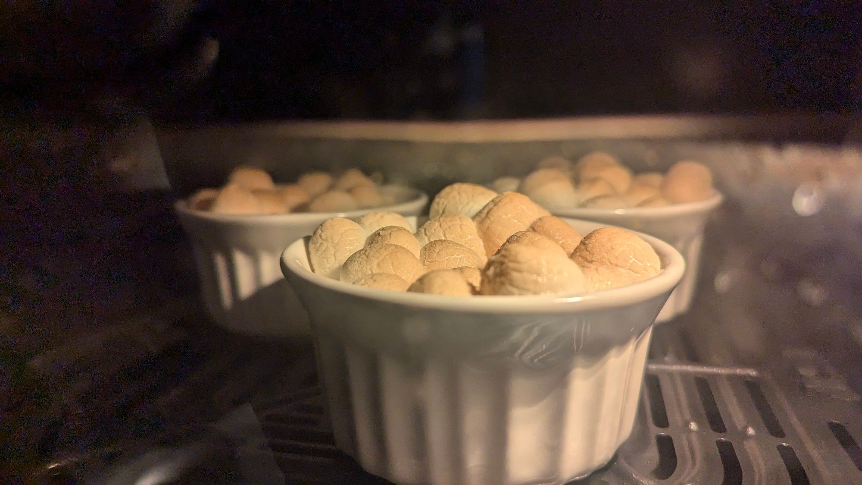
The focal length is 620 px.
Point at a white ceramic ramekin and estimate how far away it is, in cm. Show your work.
Position in the image: (256, 263)
Edges: (201, 287), (426, 196)
Size in the image = √((426 − 201)² + (287 − 196)²) = 243 px
True size ≈ 8.0 cm
Depth = focal length × true size ÷ size in the image = 620 × 8.0 ÷ 243 = 20.4 cm
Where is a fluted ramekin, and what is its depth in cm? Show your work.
Position in the image: (481, 375)
Edges: (322, 375), (639, 375)
Size in the image = 639 − 322 = 317 px
True size ≈ 7.2 cm
Depth = focal length × true size ÷ size in the image = 620 × 7.2 ÷ 317 = 14.1 cm
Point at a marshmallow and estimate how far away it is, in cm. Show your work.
Position in the image: (530, 272)
Edges: (482, 271), (582, 274)
Size in the image = √((582 − 482)² + (274 − 271)²) = 100 px
True size ≈ 2.2 cm
Depth = focal length × true size ÷ size in the image = 620 × 2.2 ÷ 100 = 13.6 cm
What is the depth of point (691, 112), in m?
0.221
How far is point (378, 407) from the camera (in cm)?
14.6
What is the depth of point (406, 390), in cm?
14.0
